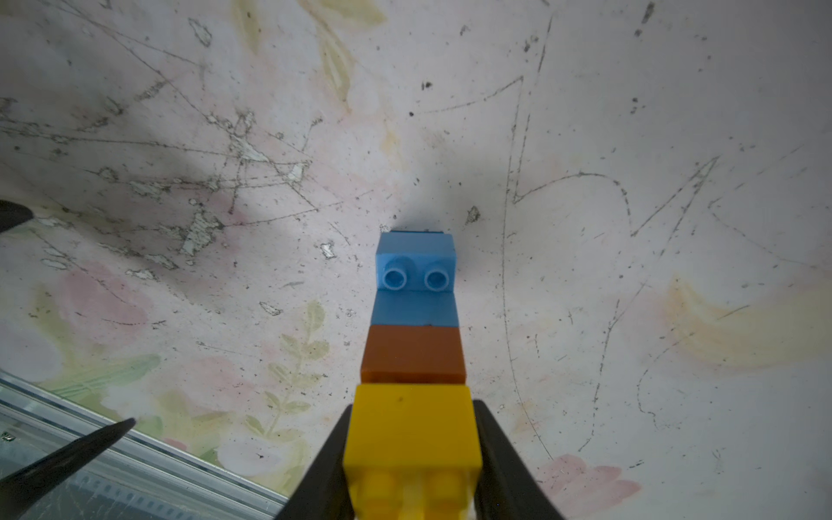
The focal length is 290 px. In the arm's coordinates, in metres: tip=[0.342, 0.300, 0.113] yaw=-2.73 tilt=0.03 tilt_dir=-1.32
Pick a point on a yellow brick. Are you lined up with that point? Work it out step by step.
Yellow brick: at (412, 433)
Spot straight below the gripper: (413, 272)
Offset right in the image ~ 0.000 m
Offset up in the image ~ 0.017 m, after correcting for the viewing angle (in raw pixels, the point is below the landing spot)
Image right, in the arm's axes = (cos(yaw), sin(yaw)) = (cos(-2.73), sin(-2.73)) = (-0.916, -0.400)
Image up, in the arm's axes = (-sin(yaw), cos(yaw)) = (0.400, -0.916)
Move = offset right * image right + offset up * image up = 0.000 * (-0.916, -0.400) + 0.017 * (0.400, -0.916) = (0.007, -0.016) m
Target = tip + move = (0.342, 0.300) + (0.007, -0.016) = (0.349, 0.284) m
Distance to move = sqrt(0.007**2 + (-0.016)**2) = 0.017 m
Lined up (within 0.02 m)? 0.017 < 0.02, so yes
